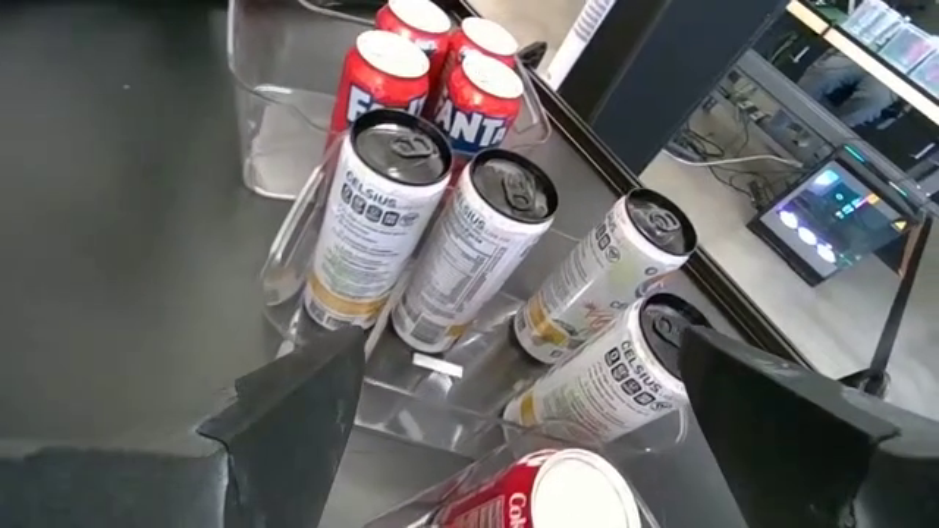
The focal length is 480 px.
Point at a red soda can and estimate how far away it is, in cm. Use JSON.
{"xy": [477, 109], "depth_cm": 38.4}
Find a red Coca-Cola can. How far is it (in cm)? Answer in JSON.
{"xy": [559, 490], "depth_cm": 21.1}
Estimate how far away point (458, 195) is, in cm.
25.7
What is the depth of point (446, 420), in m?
0.34
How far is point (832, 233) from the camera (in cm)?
249.0
